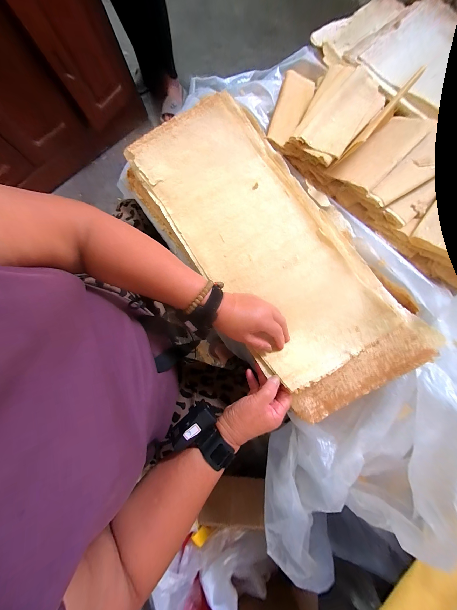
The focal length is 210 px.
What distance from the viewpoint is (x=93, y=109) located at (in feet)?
3.224

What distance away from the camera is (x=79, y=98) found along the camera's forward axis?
91.8 cm

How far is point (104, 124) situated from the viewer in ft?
3.477

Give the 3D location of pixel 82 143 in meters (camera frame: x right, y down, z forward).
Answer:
(-0.743, -0.823, 1.046)

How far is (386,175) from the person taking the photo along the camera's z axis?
46.0 centimetres

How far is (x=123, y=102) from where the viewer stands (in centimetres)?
101.6

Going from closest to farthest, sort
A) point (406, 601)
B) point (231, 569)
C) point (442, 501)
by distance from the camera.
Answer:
point (442, 501), point (406, 601), point (231, 569)

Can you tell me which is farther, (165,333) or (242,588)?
(242,588)

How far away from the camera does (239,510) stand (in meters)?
0.593

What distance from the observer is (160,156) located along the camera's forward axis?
19.33 inches

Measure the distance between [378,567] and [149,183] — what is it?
95.3cm

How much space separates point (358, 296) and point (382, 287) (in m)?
0.057

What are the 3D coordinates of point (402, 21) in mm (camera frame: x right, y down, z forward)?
(469, -765, 554)

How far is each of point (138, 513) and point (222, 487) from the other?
20.15 inches

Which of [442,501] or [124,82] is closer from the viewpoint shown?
[442,501]

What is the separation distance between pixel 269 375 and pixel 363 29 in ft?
3.188

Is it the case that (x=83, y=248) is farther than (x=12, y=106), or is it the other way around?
(x=12, y=106)

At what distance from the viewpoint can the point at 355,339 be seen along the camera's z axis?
38.9 centimetres

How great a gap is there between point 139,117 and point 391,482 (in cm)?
167.0

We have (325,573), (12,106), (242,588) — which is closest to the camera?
(325,573)

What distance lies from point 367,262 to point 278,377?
32.2cm

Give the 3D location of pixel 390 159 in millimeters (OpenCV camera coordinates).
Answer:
(367, -329, 464)

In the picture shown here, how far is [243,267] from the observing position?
43.6 cm
